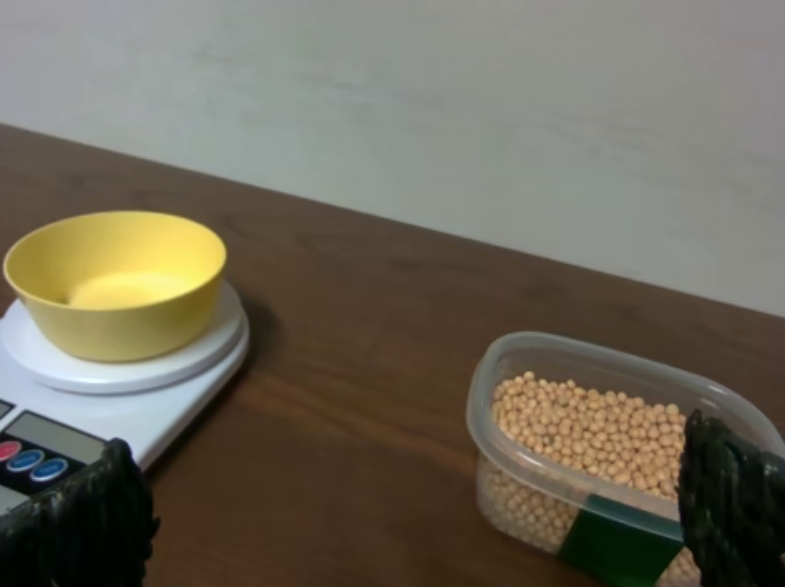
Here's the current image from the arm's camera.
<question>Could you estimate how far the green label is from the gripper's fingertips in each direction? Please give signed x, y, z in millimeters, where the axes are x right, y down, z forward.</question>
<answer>(101, 79, 146)</answer>
